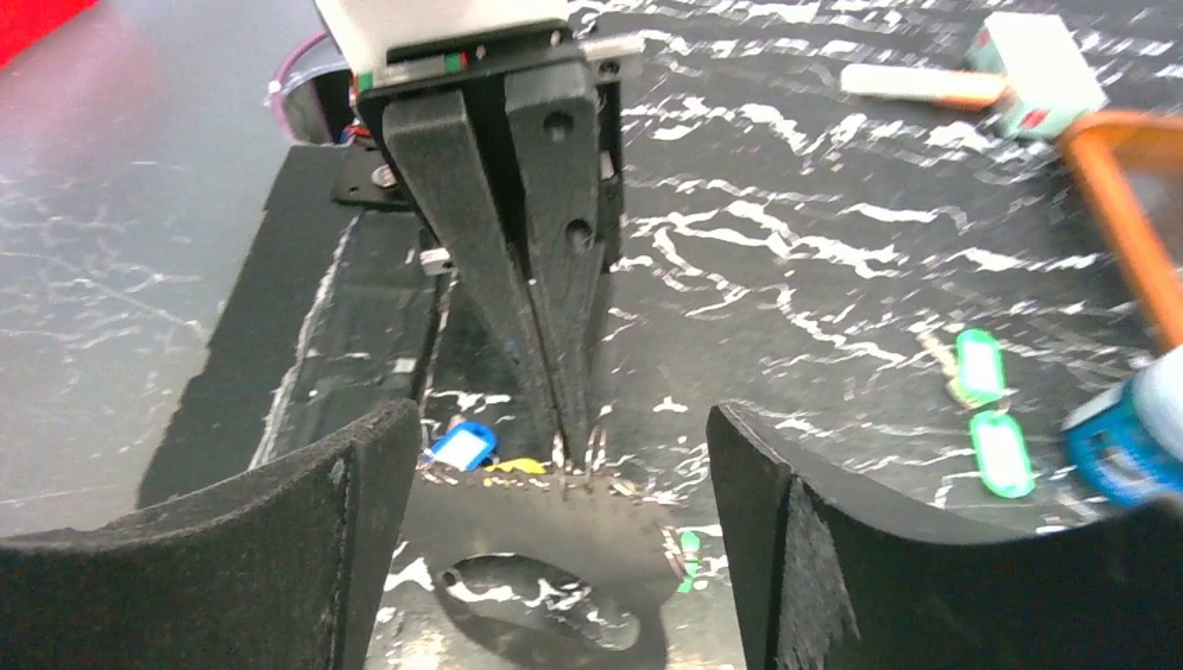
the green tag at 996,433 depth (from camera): 0.321 m.
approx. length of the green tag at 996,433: 0.048 m.
